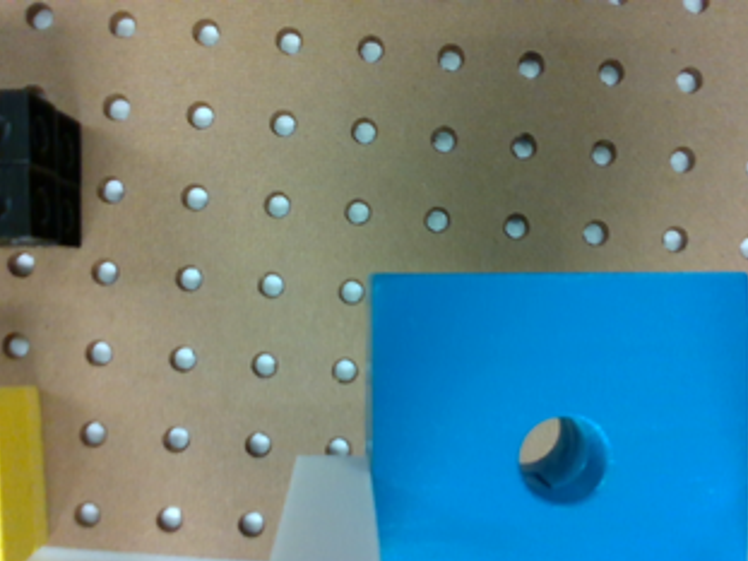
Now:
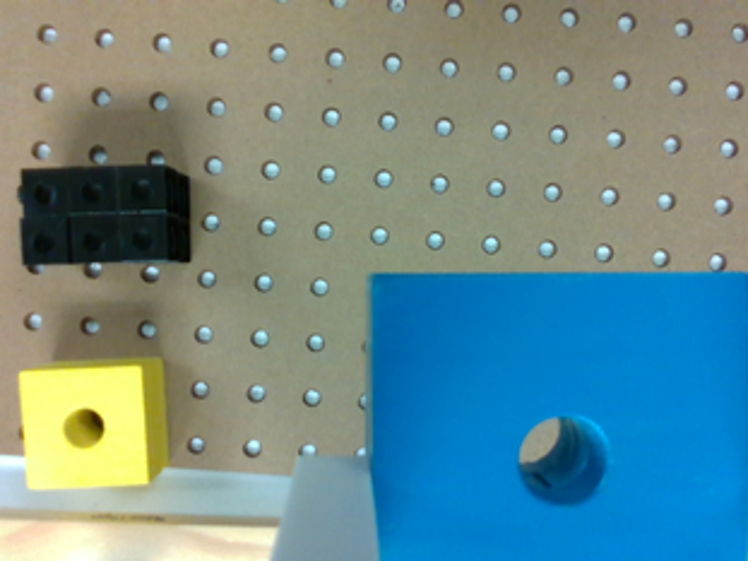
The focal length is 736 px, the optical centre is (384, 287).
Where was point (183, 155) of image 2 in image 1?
[73, 92]
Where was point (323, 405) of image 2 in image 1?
[274, 455]
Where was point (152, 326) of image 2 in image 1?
[24, 341]
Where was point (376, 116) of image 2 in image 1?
[354, 42]
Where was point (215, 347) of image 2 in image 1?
[116, 372]
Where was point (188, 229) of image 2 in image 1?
[78, 200]
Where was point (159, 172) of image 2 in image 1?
[20, 100]
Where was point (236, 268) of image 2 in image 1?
[149, 257]
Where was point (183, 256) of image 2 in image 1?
[66, 236]
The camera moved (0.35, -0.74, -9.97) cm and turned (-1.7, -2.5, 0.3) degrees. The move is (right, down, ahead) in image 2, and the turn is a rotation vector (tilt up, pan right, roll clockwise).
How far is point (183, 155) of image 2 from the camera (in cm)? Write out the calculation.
Match in image 1: (73, 92)
Lens distortion: small
With the camera's turn undone = (73, 92) rotated by (1.7, 2.5, -0.3) degrees = (107, 74)
Parallax in y = 74 - 155 = -81 px
Pixels from centre = 74 - 287 = -213 px
Depth = (focal length * move down - pixels from centre * move ahead) / parallax = (736 * (-0.74) - (-213) * (-9.97)) / (-81) = (-544.64 - 2123.61) / (-81) = -2668.25 / (-81) = 32.9 cm
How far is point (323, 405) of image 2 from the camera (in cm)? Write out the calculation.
Match in image 1: (274, 455)
Lens distortion: small
With the camera's turn undone = (274, 455) rotated by (1.7, 2.5, -0.3) degrees = (308, 432)
Parallax in y = 432 - 405 = 27 px
Pixels from centre = 432 - 287 = 145 px
Depth = (focal length * move down - pixels from centre * move ahead) / parallax = (736 * (-0.74) - 145 * (-9.97)) / 27 = (-544.64 - (-1445.65)) / 27 = 901.01 / 27 = 33.4 cm
